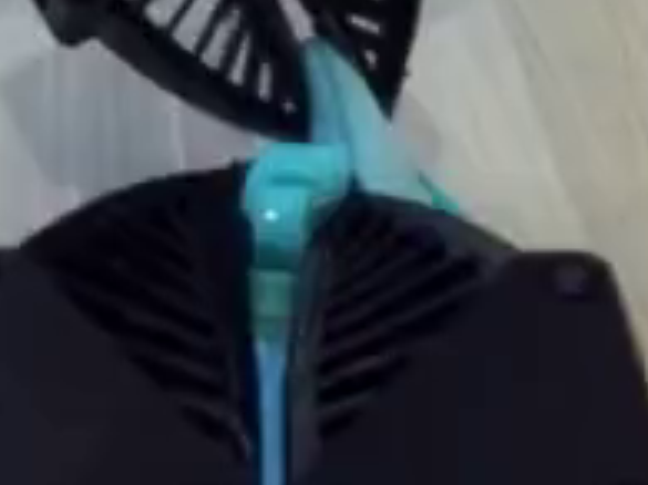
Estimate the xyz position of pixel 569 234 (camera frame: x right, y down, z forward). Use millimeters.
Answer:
(65, -3, 328)

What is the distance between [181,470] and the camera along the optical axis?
0.12 m

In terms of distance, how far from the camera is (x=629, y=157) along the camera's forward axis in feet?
1.11

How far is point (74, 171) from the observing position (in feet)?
1.11

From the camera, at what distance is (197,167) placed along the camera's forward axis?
0.34 meters

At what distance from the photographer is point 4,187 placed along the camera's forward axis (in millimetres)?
336

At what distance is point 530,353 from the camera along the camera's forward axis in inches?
5.56

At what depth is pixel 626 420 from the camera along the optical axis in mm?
132

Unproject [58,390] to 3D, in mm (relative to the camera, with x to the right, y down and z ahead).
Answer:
(-29, 16, 134)

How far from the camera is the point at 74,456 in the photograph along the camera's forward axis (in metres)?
0.13

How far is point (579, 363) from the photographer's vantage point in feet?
0.46
